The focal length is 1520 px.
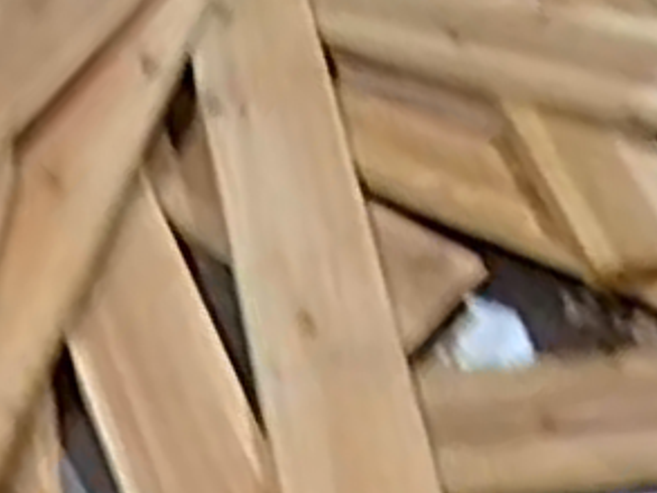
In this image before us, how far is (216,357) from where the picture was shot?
2.681 ft

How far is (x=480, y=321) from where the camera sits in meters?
0.867

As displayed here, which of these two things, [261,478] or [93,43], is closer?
[261,478]

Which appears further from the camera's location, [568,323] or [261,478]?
[568,323]

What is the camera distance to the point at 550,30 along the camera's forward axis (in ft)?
3.160

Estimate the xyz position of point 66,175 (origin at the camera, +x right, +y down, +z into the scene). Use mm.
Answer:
(-146, -40, 840)

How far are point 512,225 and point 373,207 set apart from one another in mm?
81

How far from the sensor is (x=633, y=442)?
814 millimetres

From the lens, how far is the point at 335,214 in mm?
872

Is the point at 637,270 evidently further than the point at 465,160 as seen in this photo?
No

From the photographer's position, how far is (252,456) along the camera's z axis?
783 millimetres

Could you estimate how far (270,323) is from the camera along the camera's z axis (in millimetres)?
823

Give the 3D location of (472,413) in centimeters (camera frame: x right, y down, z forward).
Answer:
(7.6, 8.9, 81.6)

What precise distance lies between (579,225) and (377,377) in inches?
5.80

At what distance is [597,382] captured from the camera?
832 mm

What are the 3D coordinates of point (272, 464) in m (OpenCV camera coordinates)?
(-0.029, 0.113, 0.780)

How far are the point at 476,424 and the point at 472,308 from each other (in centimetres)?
9.3

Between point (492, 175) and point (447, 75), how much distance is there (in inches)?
3.31

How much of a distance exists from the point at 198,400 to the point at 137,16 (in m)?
0.242

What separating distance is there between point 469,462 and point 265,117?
0.238m

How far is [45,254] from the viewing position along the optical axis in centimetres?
80.5
